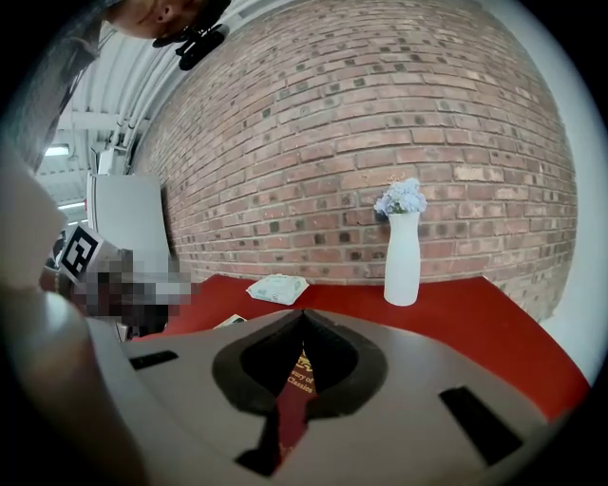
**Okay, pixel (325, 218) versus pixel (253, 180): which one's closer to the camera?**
Pixel (325, 218).

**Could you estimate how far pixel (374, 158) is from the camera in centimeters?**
36.6 cm.

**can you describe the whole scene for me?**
a gripper with dark-edged jaws is reaching over a red tabletop, with a dark red item with gold lettering visible between the jaws. further back on the table are a pale packet and a white vase holding light blue flowers, all against a brick wall. part of a person is at the upper left, and a black and white square marker is on the left side.

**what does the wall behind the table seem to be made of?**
reddish brick

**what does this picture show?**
a fisheye view from a gripper over a red table, with a white vase of pale blue flowers and a small packet in front of a brick wall.

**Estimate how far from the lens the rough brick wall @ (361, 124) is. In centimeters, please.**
35.2 cm.

